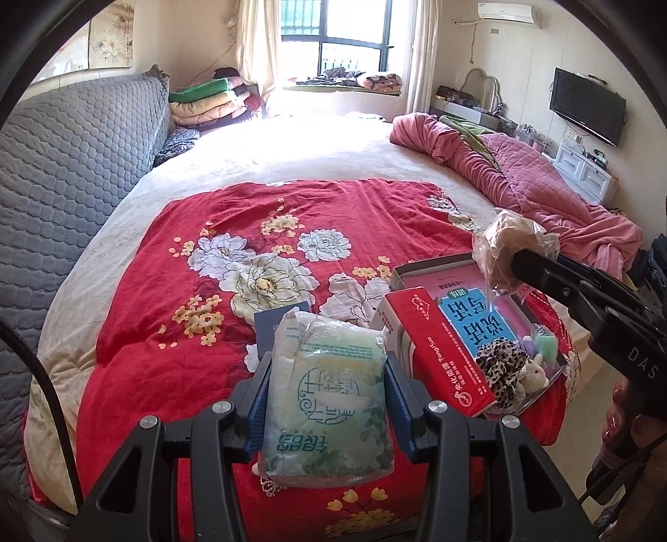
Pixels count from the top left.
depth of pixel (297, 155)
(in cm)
88.8 centimetres
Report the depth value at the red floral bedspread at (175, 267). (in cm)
44.1 centimetres
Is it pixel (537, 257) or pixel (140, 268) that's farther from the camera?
pixel (140, 268)
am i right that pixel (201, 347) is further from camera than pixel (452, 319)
no
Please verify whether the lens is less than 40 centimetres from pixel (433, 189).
no
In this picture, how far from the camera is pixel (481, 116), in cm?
179.4 centimetres
